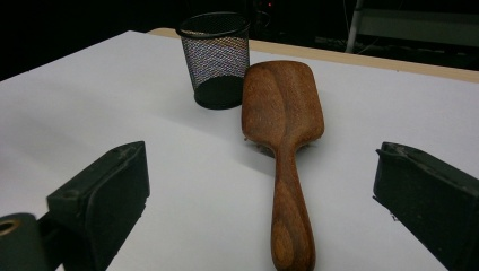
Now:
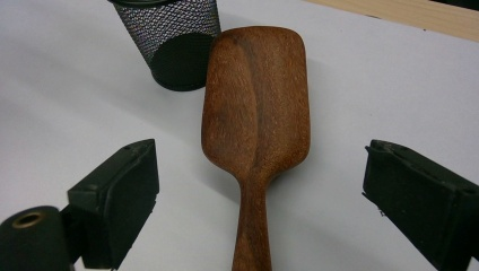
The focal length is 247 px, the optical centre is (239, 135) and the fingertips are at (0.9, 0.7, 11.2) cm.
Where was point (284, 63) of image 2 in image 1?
[299, 78]
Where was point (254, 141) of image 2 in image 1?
[283, 120]
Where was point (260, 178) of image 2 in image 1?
[290, 143]
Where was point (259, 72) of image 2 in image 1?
[282, 82]
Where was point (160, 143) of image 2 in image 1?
[202, 141]
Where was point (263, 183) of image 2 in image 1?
[293, 147]
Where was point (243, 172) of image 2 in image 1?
[276, 139]
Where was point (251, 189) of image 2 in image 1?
[284, 150]
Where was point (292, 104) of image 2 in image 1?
[307, 100]
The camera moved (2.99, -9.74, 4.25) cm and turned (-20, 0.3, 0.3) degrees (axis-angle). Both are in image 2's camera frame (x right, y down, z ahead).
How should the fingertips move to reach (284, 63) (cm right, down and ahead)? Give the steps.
Same point in image 1: (299, 78)
Lens distortion: small
With the camera's turn undone = (299, 78) rotated by (20, -0.3, -0.3) degrees = (307, -26)
Shift in y = -26 - 63 = -89 px
Pixels from centre = -26 - 135 = -161 px
Depth = (focal length * move down - pixels from centre * move ahead) / shift = (247 * (-9.74) - (-161) * 4.25) / (-89) = (-2405.78 - (-684.25)) / (-89) = -1721.53 / (-89) = 19.3 cm
Right of the camera = (x - centre x) * depth / focal length = (284 - 239) * 19.3 / 247 = 3.5 cm
Down from the camera = (y - centre y) * depth / focal length = (63 - 135) * 19.3 / 247 = -5.6 cm
From the fingertips = (right, down, depth) - fingertips = (3.5, -5.6, 19.3) - (0.9, 0.7, 11.2) = (2.6, -6.3, 8.1) cm
Would the fingertips close on that exact spot? no
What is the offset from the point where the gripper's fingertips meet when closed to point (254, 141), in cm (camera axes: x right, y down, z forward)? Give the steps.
Same point in image 1: (283, 120)
Lens distortion: small
With the camera's turn undone = (283, 120) rotated by (20, -0.3, -0.3) degrees = (285, 28)
Shift in y = 28 - 141 = -113 px
Pixels from centre = 28 - 135 = -107 px
Depth = (focal length * move down - pixels from centre * move ahead) / shift = (247 * (-9.74) - (-107) * 4.25) / (-113) = (-2405.78 - (-454.75)) / (-113) = -1951.03 / (-113) = 17.3 cm
Right of the camera = (x - centre x) * depth / focal length = (254 - 239) * 17.3 / 247 = 1.1 cm
Down from the camera = (y - centre y) * depth / focal length = (141 - 135) * 17.3 / 247 = 0.4 cm
From the fingertips = (right, down, depth) - fingertips = (1.1, 0.4, 17.3) - (0.9, 0.7, 11.2) = (0.2, -0.3, 6.1) cm
Would the fingertips close on that exact spot? no
